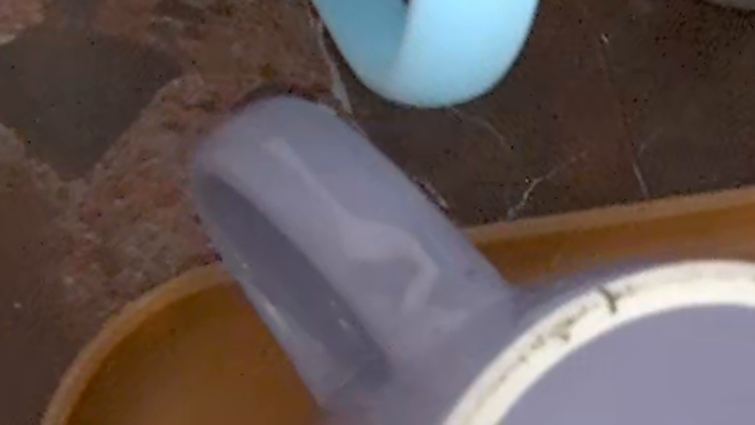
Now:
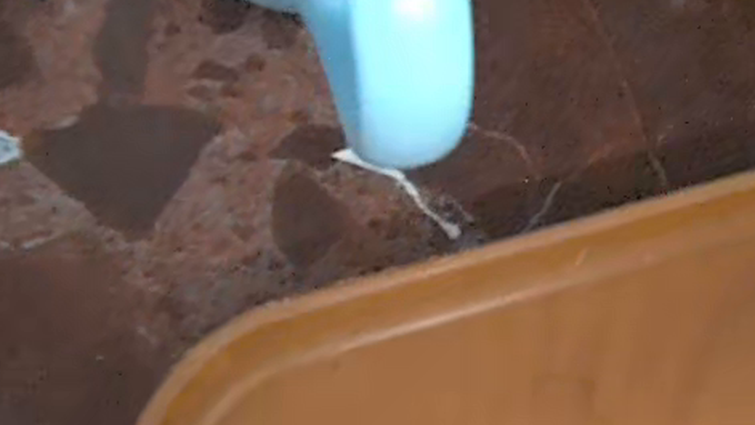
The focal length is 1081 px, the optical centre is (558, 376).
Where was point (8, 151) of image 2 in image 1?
out of view
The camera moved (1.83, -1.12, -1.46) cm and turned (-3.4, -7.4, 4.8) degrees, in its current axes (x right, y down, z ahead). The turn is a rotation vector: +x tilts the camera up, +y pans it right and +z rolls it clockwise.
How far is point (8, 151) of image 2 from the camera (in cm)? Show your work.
Match in image 1: out of view, so can't triangulate
Depth ≈ 19.2 cm
